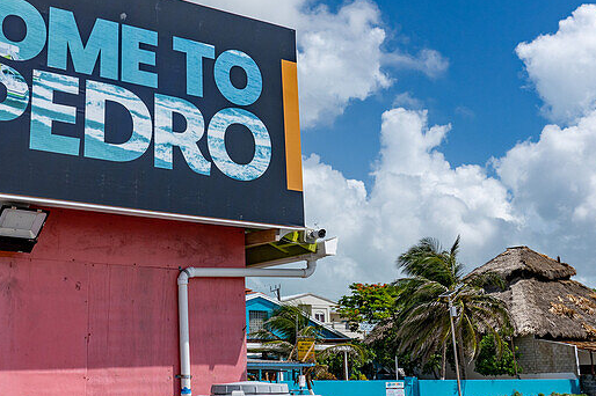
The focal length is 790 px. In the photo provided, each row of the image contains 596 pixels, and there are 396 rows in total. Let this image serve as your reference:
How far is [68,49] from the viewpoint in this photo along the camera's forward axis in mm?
8025

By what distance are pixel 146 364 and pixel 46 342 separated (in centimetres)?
118

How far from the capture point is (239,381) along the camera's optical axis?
9.23m

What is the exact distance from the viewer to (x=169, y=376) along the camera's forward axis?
343 inches

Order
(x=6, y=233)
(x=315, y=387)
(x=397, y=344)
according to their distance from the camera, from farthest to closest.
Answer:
(x=397, y=344), (x=315, y=387), (x=6, y=233)

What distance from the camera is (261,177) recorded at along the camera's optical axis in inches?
370

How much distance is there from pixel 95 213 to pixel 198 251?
1.37 m

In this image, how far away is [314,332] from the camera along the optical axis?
67091mm

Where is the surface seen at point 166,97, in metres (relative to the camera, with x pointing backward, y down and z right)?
(-8.69, -1.11, -1.46)

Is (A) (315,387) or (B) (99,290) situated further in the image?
(A) (315,387)

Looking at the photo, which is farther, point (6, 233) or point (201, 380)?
point (201, 380)

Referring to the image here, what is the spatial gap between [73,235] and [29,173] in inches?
38.7

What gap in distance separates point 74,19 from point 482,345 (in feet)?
160

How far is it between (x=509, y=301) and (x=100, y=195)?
53.0 meters

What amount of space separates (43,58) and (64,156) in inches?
41.7

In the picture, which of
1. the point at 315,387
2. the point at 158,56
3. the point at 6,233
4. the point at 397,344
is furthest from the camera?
the point at 397,344

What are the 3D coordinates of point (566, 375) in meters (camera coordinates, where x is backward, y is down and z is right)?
(-53.29, 10.76, 16.25)

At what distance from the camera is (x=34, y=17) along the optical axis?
7833mm

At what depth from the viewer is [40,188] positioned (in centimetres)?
753

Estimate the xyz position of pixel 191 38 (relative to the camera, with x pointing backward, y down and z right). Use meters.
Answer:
(-9.10, -1.86, -1.24)

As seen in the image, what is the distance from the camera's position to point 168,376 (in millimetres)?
8698

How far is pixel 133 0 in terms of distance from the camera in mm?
8668

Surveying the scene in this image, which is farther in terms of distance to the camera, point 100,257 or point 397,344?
point 397,344
